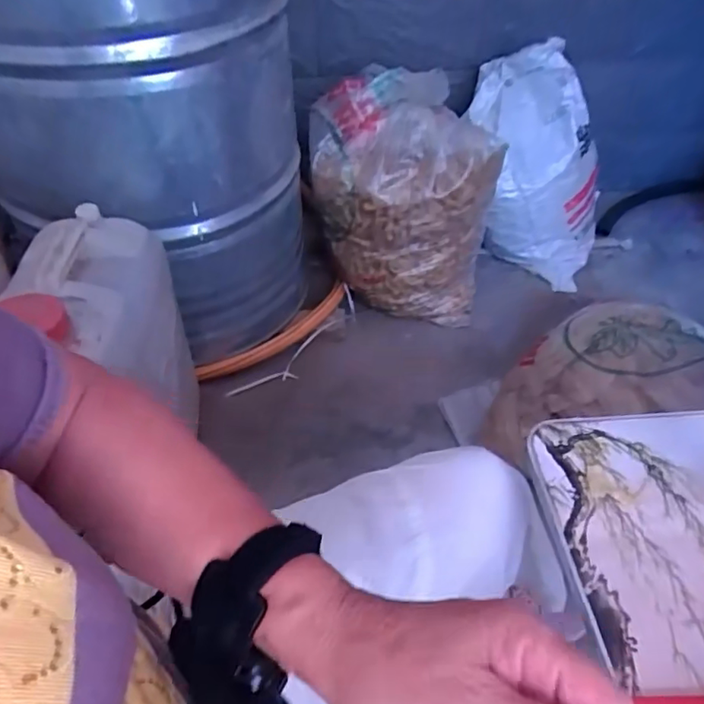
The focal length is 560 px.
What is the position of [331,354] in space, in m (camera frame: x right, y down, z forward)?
(-0.047, 0.006, 1.262)

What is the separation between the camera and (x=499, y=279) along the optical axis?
4.605 ft

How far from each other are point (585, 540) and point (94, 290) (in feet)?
2.210

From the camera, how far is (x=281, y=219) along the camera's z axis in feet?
3.717

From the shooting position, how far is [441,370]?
3.927 ft

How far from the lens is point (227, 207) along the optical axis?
39.36 inches

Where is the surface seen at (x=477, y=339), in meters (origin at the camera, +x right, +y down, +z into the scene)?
(0.280, -0.028, 1.243)

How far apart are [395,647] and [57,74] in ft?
2.987

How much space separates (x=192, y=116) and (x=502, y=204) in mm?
747

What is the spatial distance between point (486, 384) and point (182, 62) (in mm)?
775

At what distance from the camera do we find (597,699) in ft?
0.646

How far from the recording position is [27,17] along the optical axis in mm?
771

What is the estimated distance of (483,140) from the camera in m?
1.067

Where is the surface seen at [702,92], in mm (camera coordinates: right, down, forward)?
(859, -637, 1370)

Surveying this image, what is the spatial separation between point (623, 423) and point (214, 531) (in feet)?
1.098

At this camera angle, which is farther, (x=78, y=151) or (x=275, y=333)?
(x=275, y=333)

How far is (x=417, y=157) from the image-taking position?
3.530 feet

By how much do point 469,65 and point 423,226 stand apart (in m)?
0.566

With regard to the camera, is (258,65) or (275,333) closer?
(258,65)

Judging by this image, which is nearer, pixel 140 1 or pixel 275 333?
pixel 140 1

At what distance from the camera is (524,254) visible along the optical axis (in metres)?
1.382

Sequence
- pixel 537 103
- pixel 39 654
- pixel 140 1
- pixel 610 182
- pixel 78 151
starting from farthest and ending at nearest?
pixel 610 182 > pixel 537 103 > pixel 78 151 > pixel 140 1 > pixel 39 654

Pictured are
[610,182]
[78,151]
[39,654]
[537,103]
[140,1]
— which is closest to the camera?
[39,654]
